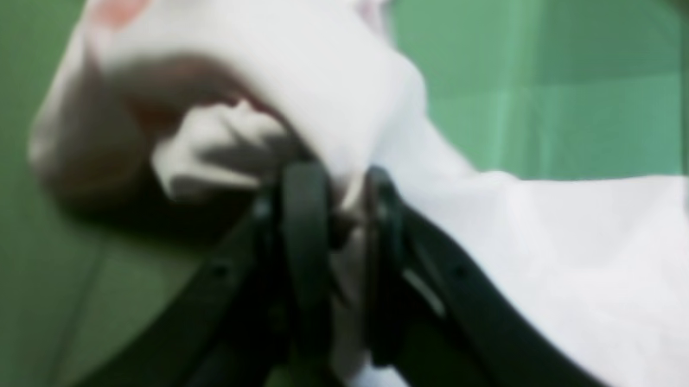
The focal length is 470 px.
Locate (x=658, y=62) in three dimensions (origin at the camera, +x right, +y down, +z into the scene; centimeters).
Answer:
(24.9, -10.3, 38.5)

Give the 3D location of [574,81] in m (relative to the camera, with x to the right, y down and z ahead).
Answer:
(0.173, -0.083, 0.365)

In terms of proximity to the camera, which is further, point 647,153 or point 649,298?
point 647,153

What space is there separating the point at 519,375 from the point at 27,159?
12.17 inches

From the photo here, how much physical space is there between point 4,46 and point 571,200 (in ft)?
1.203

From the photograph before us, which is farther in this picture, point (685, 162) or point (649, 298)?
point (685, 162)

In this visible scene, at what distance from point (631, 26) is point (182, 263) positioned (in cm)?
39.3

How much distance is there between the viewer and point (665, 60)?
1.268ft

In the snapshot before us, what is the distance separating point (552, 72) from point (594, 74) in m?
0.034

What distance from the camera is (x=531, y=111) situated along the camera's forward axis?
0.348m

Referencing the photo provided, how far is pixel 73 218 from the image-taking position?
270 mm

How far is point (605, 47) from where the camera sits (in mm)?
384

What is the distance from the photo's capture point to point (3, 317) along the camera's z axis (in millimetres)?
242

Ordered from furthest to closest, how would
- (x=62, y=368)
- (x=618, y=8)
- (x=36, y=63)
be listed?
(x=618, y=8)
(x=36, y=63)
(x=62, y=368)

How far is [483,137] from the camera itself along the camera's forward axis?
33.3 cm

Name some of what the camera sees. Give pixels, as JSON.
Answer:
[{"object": "t-shirt", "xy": [567, 268]}]

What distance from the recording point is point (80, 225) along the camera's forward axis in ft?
0.883

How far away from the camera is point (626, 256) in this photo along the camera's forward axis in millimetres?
272
